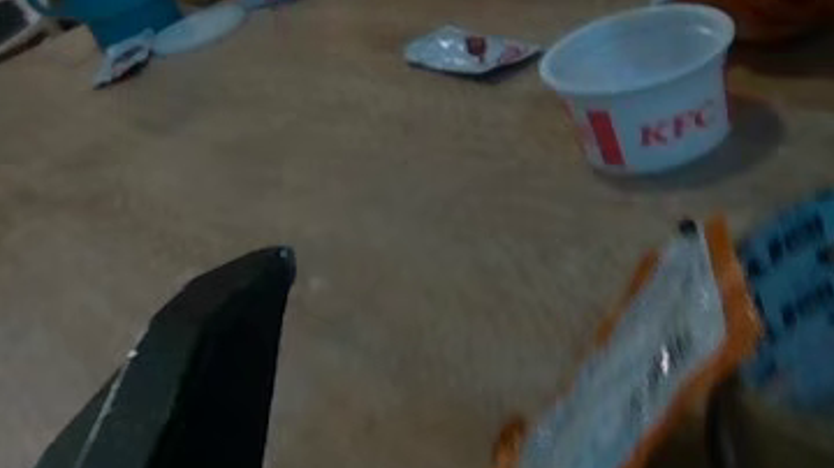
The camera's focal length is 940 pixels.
The distance from the camera to the blue-printed container is 19cm.
The distance from the camera to the small white KFC cup is 31cm.
The distance from the camera to the small sachet is 18cm.
In reality, the small white KFC cup is 6cm wide.
The small sachet and the small white KFC cup sit about 15cm from each other.
